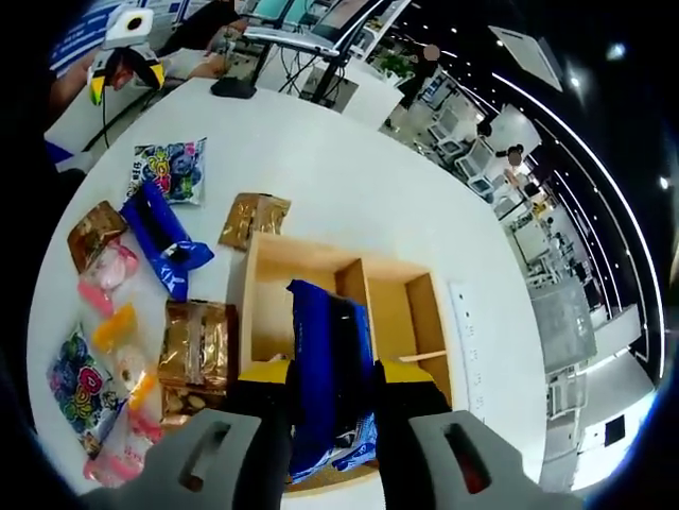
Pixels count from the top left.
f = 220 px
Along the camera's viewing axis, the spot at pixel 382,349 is 0.220 m out.
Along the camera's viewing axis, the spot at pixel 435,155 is 2.886 m out.
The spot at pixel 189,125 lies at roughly 0.247 m from the camera.
